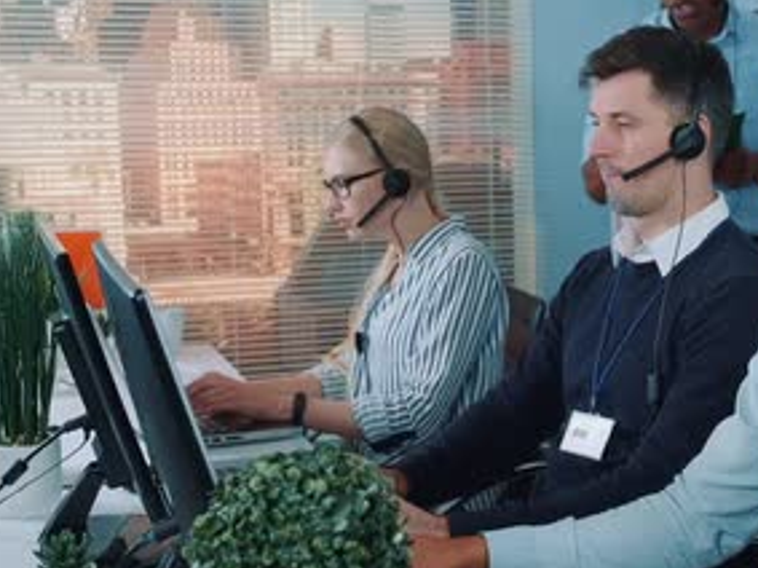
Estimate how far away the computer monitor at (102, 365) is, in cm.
160.5
